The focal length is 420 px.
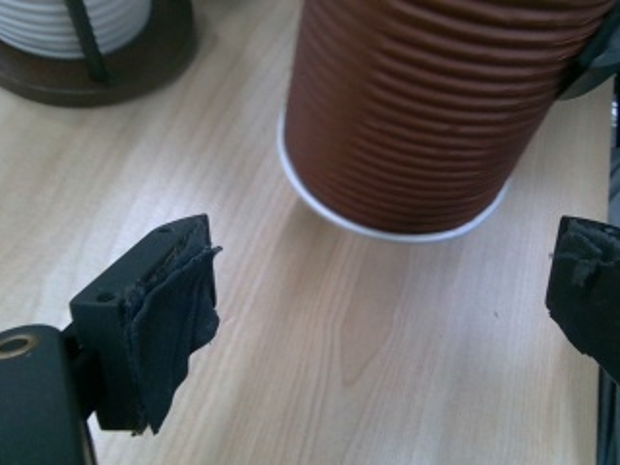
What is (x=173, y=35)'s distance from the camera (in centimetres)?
21.8

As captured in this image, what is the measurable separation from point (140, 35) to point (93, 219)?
0.314 feet

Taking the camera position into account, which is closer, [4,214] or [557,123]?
[4,214]

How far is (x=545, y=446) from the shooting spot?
18.9 centimetres

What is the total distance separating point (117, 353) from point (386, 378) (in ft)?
0.470

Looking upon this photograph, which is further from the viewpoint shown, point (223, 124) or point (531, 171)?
point (531, 171)

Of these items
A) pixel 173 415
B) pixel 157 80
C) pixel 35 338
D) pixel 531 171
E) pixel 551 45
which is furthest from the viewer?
pixel 531 171

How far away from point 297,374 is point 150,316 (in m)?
0.119

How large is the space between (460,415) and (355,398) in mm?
50

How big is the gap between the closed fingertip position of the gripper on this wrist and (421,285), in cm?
10.6

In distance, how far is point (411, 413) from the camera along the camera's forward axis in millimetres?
183

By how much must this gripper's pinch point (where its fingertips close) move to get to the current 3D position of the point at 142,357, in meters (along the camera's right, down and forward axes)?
(-0.045, 0.018, -0.040)

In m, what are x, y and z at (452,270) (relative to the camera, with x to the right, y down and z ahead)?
(0.074, 0.020, 0.213)

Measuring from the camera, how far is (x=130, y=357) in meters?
0.068

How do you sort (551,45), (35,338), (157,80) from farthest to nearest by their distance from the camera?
1. (157,80)
2. (551,45)
3. (35,338)

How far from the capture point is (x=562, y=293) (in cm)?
8.9

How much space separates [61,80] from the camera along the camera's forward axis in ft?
0.645

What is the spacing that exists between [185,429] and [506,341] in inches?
6.03

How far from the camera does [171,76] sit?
0.727ft

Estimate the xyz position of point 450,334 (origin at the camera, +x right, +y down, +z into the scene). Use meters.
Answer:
(0.068, 0.050, 0.200)

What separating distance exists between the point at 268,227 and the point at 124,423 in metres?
0.135

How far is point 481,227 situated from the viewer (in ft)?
0.745

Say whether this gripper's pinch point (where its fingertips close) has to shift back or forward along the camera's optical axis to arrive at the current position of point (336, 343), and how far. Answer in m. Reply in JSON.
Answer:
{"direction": "forward", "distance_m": 0.077}

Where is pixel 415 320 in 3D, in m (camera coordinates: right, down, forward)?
(0.051, 0.042, 0.199)

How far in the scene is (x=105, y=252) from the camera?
0.601 ft

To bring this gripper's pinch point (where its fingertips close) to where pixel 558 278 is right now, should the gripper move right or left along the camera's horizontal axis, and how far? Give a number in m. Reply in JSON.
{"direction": "right", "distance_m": 0.038}

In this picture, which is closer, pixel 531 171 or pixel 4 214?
pixel 4 214
